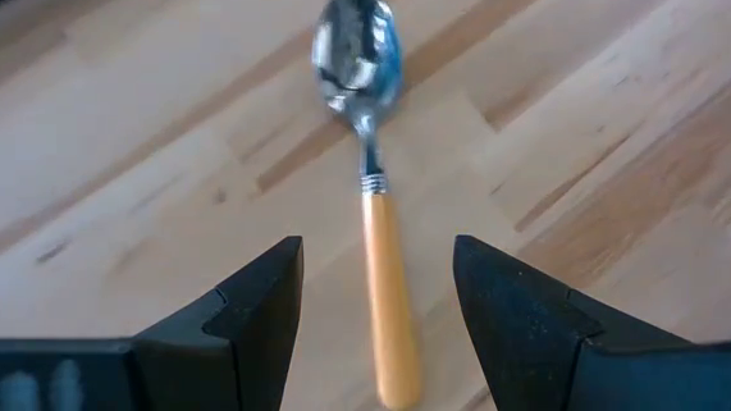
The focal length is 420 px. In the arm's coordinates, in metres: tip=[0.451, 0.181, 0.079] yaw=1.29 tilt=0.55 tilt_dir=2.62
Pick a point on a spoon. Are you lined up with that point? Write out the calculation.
Spoon: at (356, 46)
Where the gripper would land: (342, 259)
Error right in the image ≈ 0.005 m
Error up in the image ≈ 0.096 m
Image right, in the arm's axes = (cos(yaw), sin(yaw)) = (cos(1.29), sin(1.29)) = (0.277, 0.961)
Image up, in the arm's axes = (-sin(yaw), cos(yaw)) = (-0.961, 0.277)
Move = error right · image right + error up · image up = 0.005 · (0.277, 0.961) + 0.096 · (-0.961, 0.277) = (-0.091, 0.031) m
Goal = tip + move = (0.451, 0.181) + (-0.091, 0.031) = (0.360, 0.212) m
Length of the move = √((-0.091)² + 0.031²) = 0.096 m
Lined up (within 0.02 m)? 0.096 ≥ 0.02, so no
